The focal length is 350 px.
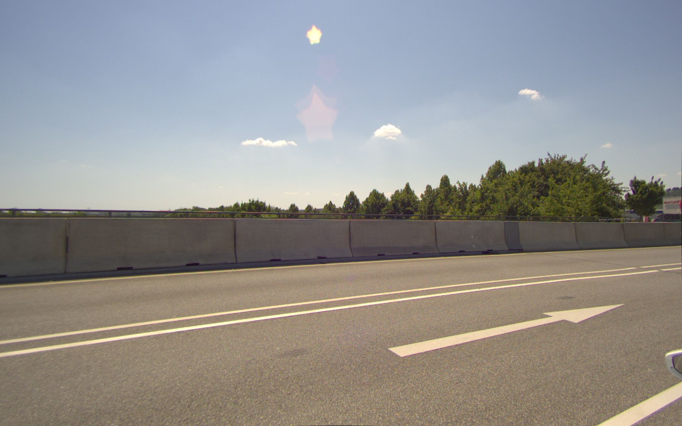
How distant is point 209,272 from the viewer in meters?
7.85

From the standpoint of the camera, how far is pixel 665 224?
19.0 m

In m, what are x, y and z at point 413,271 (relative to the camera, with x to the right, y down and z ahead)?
(1.69, 1.30, 8.51)

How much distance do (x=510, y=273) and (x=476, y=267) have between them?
990mm

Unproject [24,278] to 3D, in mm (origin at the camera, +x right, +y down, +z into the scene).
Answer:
(-6236, 1187, 6835)

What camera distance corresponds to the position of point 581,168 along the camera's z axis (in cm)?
2965

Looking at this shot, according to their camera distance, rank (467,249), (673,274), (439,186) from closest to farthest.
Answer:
(673,274), (467,249), (439,186)

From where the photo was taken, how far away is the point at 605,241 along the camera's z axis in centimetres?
1656

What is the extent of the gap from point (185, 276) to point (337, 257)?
450 centimetres

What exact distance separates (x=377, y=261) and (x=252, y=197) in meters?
50.0

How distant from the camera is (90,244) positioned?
7.67m

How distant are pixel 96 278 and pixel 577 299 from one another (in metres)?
9.30

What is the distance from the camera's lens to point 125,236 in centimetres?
800

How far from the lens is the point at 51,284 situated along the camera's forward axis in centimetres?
643

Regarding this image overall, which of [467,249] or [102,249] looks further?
[467,249]

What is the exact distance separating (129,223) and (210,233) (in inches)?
70.6

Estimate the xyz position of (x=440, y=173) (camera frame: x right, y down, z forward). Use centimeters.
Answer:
(1568, -653, 5683)

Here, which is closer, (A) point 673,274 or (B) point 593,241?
(A) point 673,274

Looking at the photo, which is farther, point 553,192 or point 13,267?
point 553,192

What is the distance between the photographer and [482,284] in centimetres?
707

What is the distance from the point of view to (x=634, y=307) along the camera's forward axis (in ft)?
18.8

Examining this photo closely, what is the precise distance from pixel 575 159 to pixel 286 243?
100 feet

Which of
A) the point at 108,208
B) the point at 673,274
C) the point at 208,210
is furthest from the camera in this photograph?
the point at 208,210
